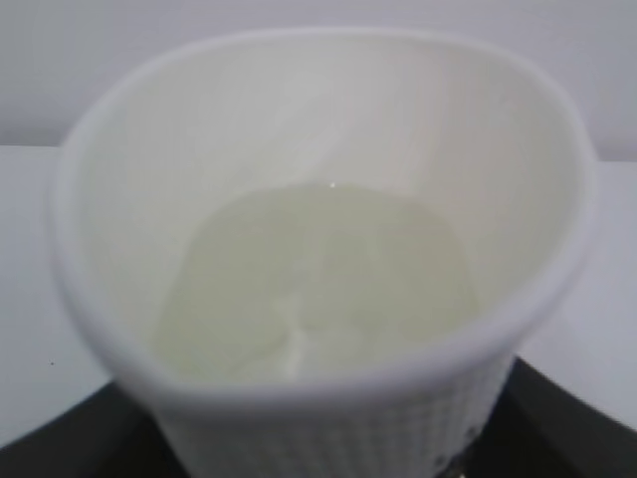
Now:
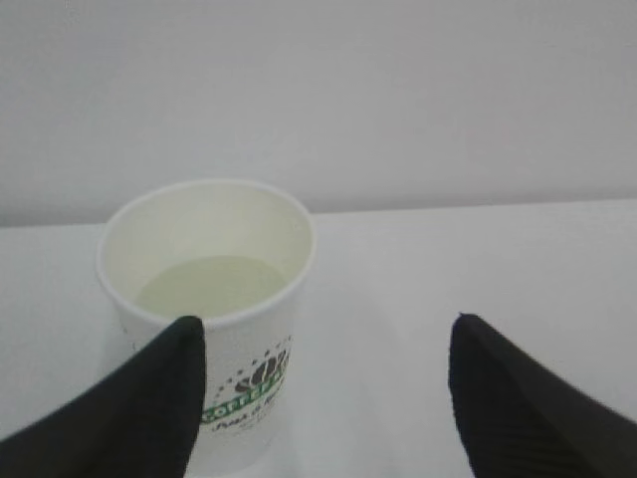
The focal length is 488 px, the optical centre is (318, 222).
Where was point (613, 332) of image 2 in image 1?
out of view
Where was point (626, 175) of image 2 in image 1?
out of view
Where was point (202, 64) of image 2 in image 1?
out of view
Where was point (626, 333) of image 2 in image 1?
out of view
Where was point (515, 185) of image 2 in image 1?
out of view
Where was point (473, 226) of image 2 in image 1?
out of view
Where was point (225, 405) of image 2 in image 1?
out of view
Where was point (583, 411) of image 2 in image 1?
on the gripper
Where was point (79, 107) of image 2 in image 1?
out of view
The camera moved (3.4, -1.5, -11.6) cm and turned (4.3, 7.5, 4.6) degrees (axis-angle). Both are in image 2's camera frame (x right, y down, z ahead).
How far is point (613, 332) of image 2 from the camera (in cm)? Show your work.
In image 1: out of view, so can't triangulate
Estimated depth ≈ 33.2 cm
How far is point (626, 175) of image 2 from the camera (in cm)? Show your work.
In image 1: out of view, so can't triangulate
Estimated depth ≈ 50.0 cm
